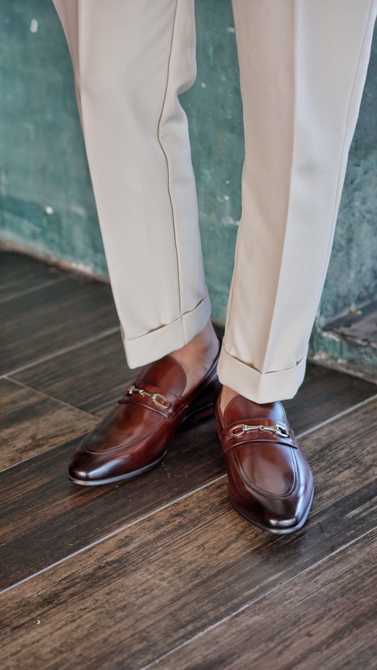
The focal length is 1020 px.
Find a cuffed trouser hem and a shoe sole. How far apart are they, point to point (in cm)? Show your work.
Cuffed trouser hem: at (260, 380), depth ≈ 124.4 cm
Shoe sole: at (120, 476), depth ≈ 130.3 cm
Gap across the image ≈ 21.4 cm
Depth gap = 130.3 - 124.4 = 5.9 cm
Straight-line distance = sqrt(gap across the image^2 + depth gap^2) = sqrt(21.4^2 + 5.9^2) = 22.2 cm
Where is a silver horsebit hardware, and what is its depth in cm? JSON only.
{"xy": [270, 428], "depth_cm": 126.0}
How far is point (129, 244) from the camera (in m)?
1.274
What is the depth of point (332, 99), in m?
1.108
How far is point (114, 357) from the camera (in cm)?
164.4
